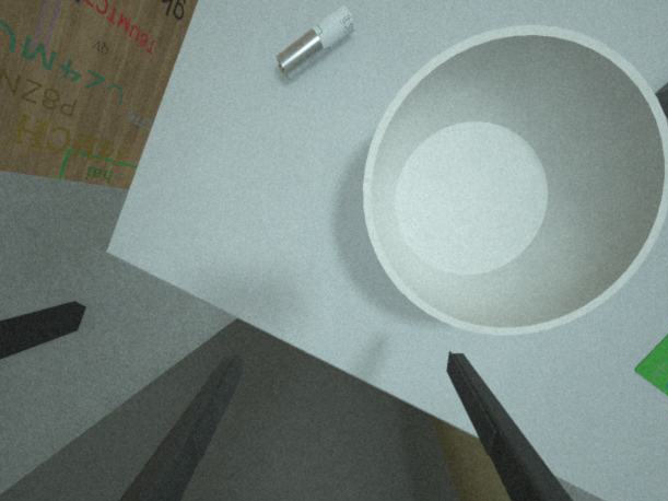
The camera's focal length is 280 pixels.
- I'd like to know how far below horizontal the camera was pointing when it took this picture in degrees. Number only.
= 82
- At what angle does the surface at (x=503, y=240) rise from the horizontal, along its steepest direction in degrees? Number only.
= 0
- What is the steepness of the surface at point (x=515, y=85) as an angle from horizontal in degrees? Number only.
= 70
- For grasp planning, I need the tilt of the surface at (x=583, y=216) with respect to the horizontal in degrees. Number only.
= 67
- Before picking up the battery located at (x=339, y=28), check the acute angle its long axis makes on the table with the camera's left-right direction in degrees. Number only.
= 34
